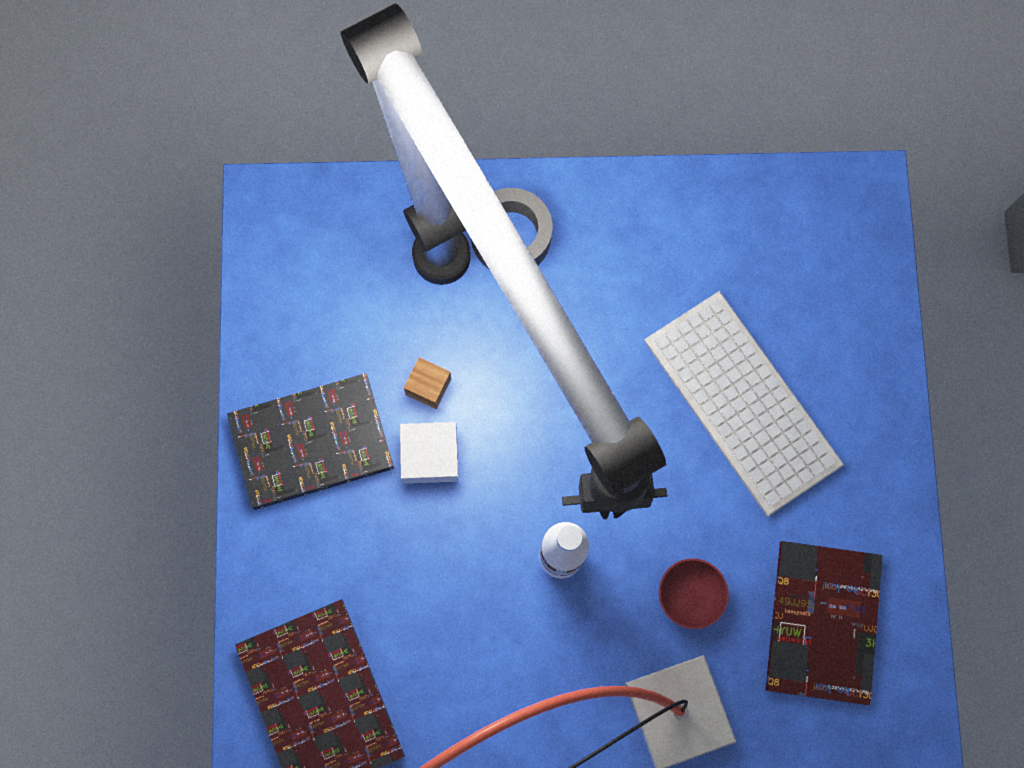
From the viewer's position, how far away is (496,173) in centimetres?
206.3

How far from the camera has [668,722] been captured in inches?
73.50

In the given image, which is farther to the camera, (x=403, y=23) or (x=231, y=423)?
(x=231, y=423)

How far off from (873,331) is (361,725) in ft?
2.956

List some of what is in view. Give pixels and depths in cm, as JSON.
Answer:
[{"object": "bottle", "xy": [563, 550], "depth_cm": 173.8}, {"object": "keyboard", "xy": [743, 403], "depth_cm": 197.4}]

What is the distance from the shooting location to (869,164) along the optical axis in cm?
207.3

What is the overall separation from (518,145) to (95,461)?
104.1cm

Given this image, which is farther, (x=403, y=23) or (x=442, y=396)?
(x=442, y=396)

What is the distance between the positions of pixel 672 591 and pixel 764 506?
173 mm

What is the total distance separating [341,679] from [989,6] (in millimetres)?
2003

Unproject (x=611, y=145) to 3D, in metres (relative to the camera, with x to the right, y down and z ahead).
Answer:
(0.202, -0.484, 2.865)

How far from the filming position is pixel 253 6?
292.3cm

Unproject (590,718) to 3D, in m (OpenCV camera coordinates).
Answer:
(0.105, 0.449, 1.894)

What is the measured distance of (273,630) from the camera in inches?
74.66

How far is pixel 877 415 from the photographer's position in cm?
199.0

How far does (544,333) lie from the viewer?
1.539 meters

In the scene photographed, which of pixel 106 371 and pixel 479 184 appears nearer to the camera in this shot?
pixel 479 184

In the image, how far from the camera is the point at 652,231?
6.713ft
